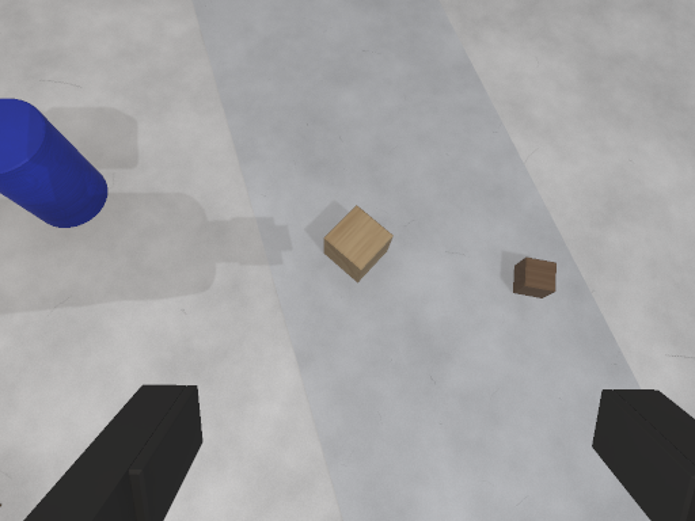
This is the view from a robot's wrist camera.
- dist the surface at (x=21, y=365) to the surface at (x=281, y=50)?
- 30.4cm
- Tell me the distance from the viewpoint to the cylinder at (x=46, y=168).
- 25.1cm
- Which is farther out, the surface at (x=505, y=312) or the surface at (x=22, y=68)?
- the surface at (x=22, y=68)
